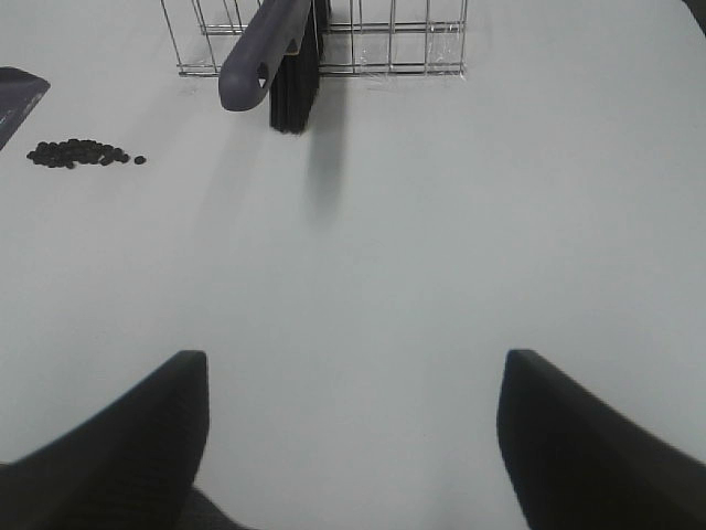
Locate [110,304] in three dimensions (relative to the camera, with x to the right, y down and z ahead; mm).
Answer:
(-179, 43, 410)

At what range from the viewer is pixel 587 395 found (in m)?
0.097

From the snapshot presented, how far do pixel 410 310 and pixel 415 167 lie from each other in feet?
0.483

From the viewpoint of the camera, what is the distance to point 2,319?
1.336 feet

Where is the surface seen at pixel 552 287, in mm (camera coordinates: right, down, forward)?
(143, 30, 399)

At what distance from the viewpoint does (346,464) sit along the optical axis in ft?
1.086

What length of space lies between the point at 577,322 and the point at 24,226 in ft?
1.442

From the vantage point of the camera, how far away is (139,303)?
16.12 inches

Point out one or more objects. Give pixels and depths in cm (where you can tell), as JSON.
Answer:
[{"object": "brush", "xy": [277, 61], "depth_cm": 38.7}, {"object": "wire rack", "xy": [375, 38]}]

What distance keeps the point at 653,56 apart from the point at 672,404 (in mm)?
377

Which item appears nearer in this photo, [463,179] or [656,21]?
[463,179]

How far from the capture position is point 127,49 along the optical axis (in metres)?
0.620

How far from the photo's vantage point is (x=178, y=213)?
1.518ft

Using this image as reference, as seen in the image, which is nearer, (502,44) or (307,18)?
(307,18)

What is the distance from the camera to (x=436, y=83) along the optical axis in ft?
1.825

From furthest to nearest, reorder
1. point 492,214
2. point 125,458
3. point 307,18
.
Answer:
point 307,18, point 492,214, point 125,458

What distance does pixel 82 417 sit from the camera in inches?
14.09

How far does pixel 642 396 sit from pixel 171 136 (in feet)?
1.448
